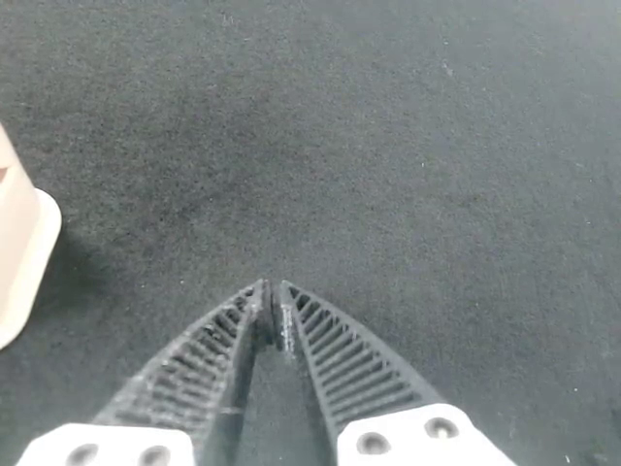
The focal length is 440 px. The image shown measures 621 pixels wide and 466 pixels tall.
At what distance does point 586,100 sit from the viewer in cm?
27.8

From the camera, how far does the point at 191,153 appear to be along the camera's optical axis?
0.20 meters

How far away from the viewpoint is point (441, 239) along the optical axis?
0.21m

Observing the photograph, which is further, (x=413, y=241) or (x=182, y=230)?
(x=413, y=241)

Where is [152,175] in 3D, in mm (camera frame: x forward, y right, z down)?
(188, -65, -22)

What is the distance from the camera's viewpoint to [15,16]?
8.22 inches

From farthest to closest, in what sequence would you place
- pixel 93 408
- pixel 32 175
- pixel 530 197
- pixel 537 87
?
pixel 537 87, pixel 530 197, pixel 32 175, pixel 93 408

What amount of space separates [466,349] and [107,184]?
0.16 metres

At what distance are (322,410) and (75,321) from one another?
0.356 ft

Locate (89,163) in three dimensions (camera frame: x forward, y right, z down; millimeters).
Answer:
(184, -89, -26)

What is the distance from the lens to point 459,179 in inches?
8.88

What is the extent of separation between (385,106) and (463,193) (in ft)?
0.20

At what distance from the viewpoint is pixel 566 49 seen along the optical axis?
298 mm

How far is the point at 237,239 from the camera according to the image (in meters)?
0.18

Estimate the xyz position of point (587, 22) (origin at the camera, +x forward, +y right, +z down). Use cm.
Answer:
(32.1, 20.6, -14.9)

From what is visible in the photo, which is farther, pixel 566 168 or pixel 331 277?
pixel 566 168

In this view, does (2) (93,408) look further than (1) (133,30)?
No

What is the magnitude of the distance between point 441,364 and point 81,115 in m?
0.19

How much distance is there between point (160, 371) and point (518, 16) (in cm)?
32.5

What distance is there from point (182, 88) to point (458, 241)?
150mm

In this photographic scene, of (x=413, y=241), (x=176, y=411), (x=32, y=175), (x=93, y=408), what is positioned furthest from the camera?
(x=413, y=241)

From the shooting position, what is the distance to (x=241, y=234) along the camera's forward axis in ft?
0.61

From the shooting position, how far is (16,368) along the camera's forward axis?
14.6 cm
